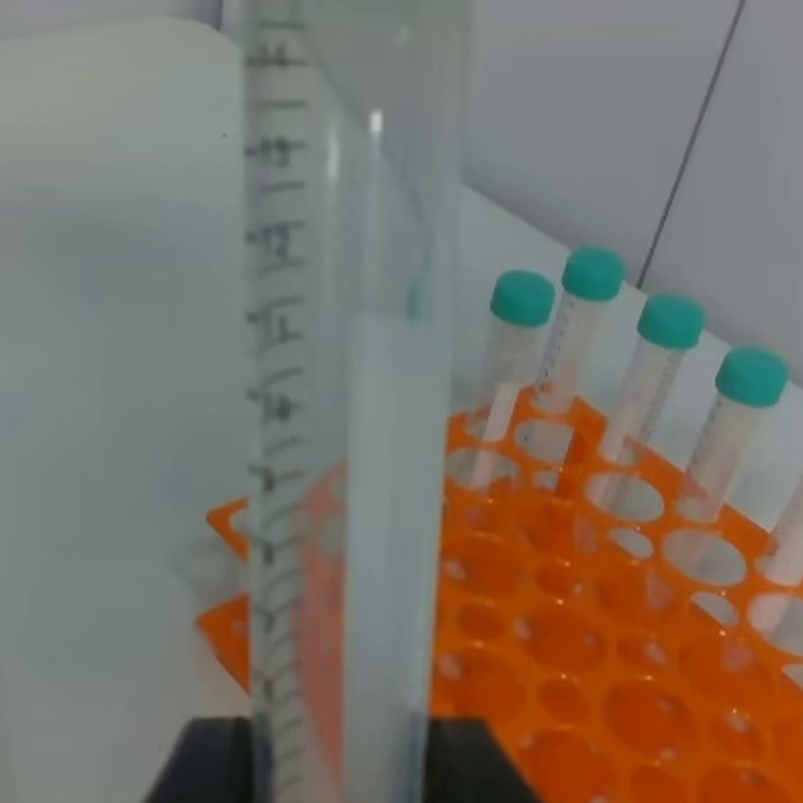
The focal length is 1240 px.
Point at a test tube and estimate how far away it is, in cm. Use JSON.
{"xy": [750, 379], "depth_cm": 41.1}
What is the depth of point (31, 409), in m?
0.526
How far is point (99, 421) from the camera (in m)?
0.527
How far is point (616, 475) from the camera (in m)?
0.467
